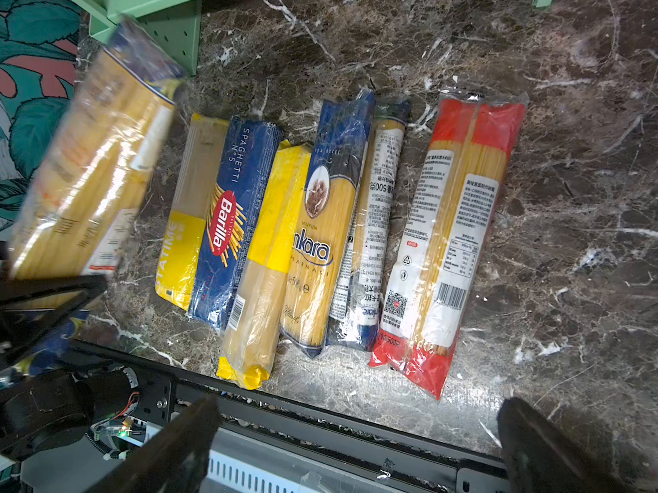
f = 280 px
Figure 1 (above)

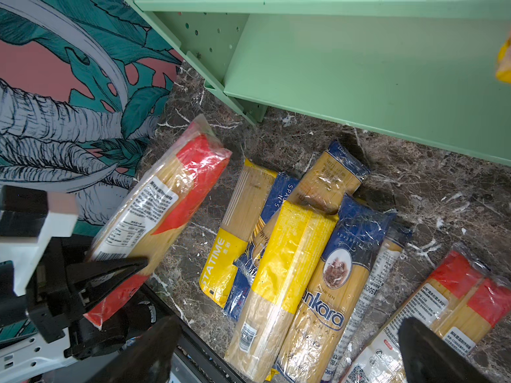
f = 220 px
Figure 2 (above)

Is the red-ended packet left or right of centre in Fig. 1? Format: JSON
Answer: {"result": "right"}
